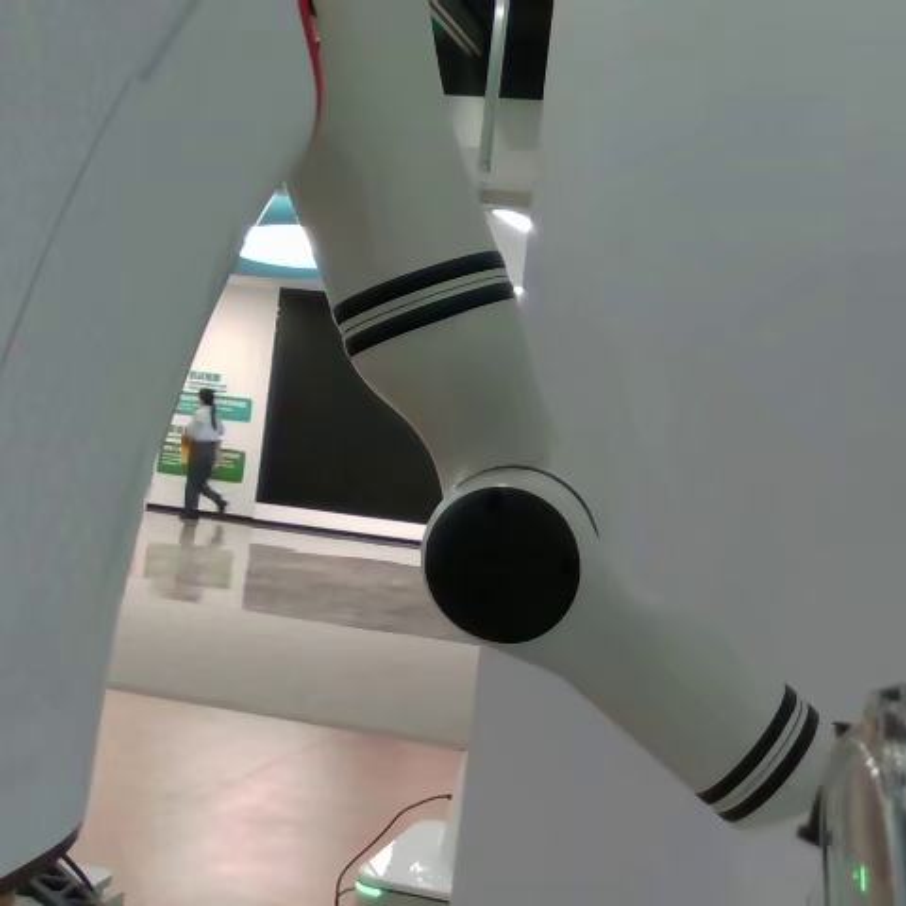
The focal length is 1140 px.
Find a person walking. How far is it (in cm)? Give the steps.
Position in the image: (202, 433)
Edge pixels: (205, 495), (207, 390)
Size in the image = sqrt((207 - 205)^2 + (495 - 390)^2) = 105 px
True size ≈ 45.0 cm
Depth = focal length * true size / size in the image = 1140 * 45.0 / 105 = 488.6 cm
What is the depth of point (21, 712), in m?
0.263
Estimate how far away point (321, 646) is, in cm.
361.2
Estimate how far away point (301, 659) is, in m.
3.482
